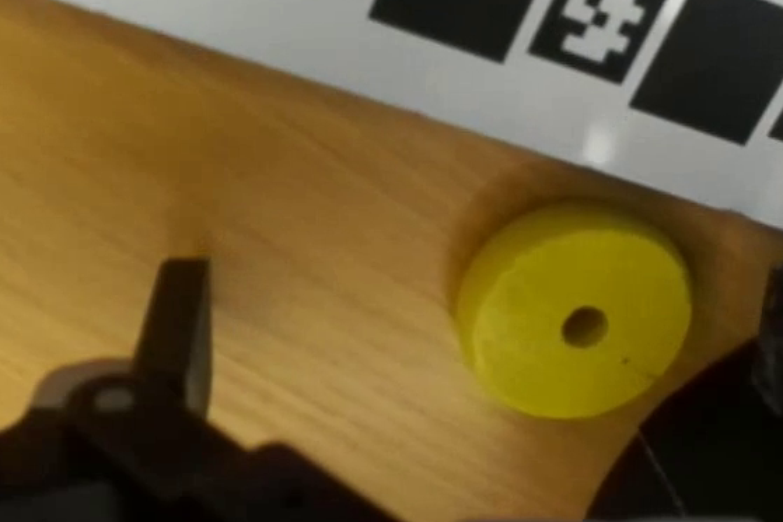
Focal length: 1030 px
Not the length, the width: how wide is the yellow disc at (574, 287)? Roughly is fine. Somewhere near 4 centimeters.
